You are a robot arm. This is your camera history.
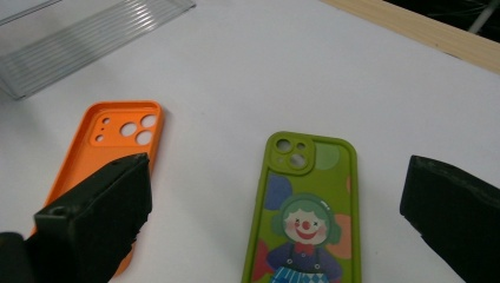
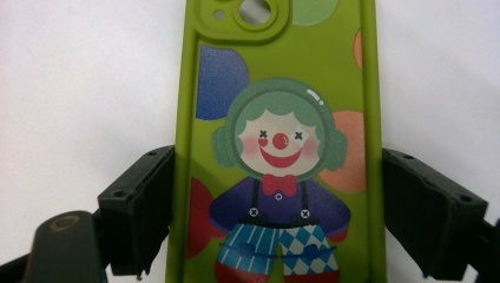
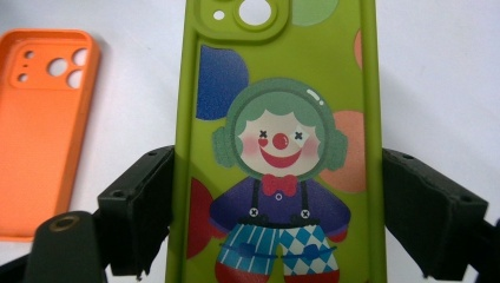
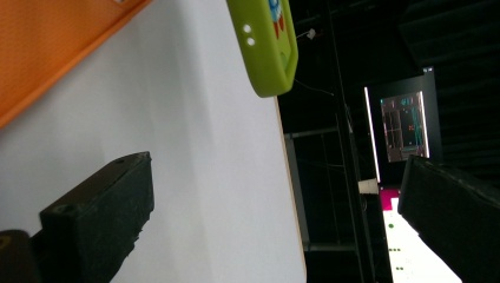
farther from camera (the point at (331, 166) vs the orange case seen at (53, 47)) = the point at (331, 166)
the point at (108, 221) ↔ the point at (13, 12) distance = 10 centimetres
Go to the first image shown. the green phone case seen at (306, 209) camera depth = 19 centimetres
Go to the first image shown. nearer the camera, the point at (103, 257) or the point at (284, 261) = the point at (103, 257)
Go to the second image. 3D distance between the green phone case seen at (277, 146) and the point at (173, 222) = 4 centimetres
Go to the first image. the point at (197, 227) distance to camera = 19 centimetres
